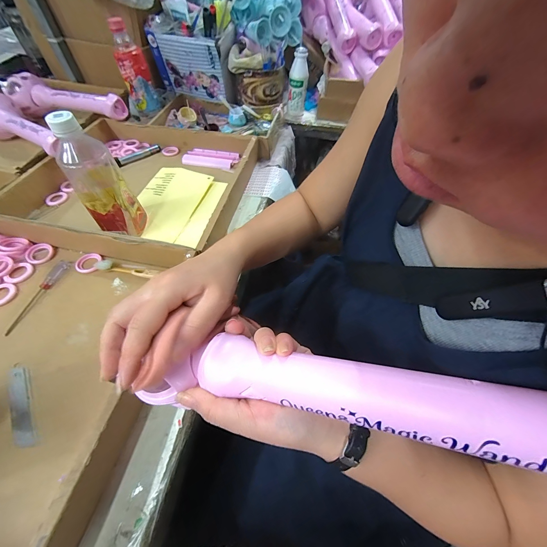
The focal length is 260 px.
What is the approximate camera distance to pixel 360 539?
29.7 cm

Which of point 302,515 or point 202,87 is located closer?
point 302,515

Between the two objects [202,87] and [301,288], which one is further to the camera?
[202,87]

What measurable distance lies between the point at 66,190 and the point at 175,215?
24.0 centimetres

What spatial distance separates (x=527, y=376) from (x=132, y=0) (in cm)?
86.2

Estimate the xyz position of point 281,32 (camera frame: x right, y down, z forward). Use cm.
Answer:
(1.8, -55.4, 59.0)

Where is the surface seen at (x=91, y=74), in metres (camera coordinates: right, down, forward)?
(-0.497, -0.542, 0.699)

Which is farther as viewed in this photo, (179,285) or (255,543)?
(255,543)

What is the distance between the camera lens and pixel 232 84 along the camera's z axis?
67.2cm

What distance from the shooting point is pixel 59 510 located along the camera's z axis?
200 millimetres

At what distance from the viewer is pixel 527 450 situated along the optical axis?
117 millimetres

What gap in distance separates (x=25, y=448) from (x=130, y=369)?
8.53 inches

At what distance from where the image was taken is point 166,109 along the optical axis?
638 millimetres

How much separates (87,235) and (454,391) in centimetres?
46.0

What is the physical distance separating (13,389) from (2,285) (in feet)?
0.553

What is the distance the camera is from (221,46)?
23.50 inches

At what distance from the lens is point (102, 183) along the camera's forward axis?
413 millimetres

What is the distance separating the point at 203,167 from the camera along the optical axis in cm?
56.6

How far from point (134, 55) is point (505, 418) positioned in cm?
79.8

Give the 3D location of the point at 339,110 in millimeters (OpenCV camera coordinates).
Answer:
(180, -442, 697)

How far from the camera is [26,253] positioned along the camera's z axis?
40.5 centimetres

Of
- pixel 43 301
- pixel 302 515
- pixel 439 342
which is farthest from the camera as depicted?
pixel 43 301

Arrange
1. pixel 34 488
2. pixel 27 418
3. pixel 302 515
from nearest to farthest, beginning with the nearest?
1. pixel 34 488
2. pixel 27 418
3. pixel 302 515
